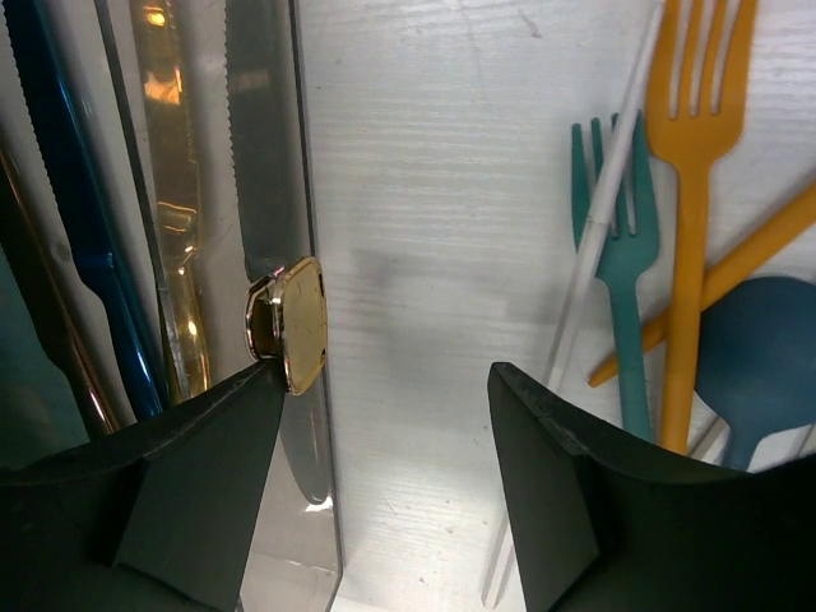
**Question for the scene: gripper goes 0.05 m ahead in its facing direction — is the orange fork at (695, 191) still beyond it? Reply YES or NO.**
NO

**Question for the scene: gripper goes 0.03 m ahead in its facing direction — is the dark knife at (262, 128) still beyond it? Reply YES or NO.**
YES

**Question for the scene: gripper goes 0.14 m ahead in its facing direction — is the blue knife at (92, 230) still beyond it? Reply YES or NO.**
NO

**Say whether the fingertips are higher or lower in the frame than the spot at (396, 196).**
Lower

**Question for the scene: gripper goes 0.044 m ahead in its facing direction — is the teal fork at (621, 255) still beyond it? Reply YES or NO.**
NO

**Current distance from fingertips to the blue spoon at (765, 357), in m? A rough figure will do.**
Roughly 0.11 m

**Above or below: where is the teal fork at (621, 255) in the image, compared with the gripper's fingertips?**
Above

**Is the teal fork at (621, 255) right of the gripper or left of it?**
Right

